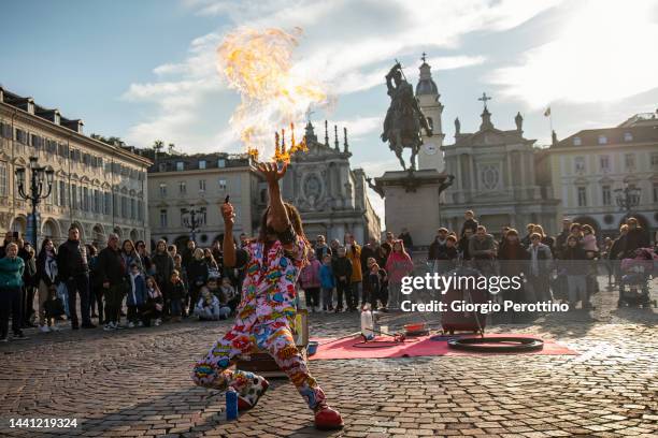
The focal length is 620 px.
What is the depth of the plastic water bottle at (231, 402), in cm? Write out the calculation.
Opposite edges: (230, 388), (232, 420)
True size ≈ 27.2 cm
Size in the image = √((232 - 230)² + (420 - 388)²) = 32 px
Distance = focal length · true size / size in the image = 620 · 27.2 / 32 = 527.0 cm
